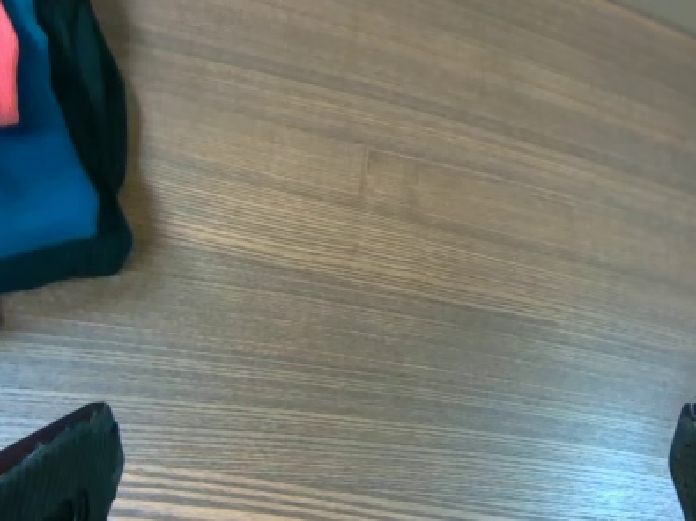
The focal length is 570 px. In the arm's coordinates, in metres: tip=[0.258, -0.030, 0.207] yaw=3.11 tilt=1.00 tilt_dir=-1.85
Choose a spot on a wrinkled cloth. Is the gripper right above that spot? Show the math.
Wrinkled cloth: at (88, 256)
Where the gripper would land: (239, 500)
Offset right in the picture ~ -0.088 m
Offset up in the picture ~ 0.100 m
Picture right, in the arm's axes = (cos(yaw), sin(yaw)) = (cos(3.11), sin(3.11)) = (-1.000, 0.032)
Picture up, in the arm's axes = (-sin(yaw), cos(yaw)) = (-0.032, -1.000)
Move = offset right * picture right + offset up * picture up = -0.088 * (-1.000, 0.032) + 0.100 * (-0.032, -1.000) = (0.085, -0.103) m
New position = tip + move = (0.258, -0.030) + (0.085, -0.103) = (0.343, -0.133) m
Length of the move = sqrt(0.085**2 + (-0.103)**2) = 0.134 m
Lined up (within 0.02 m)? 0.134 >= 0.02, so no
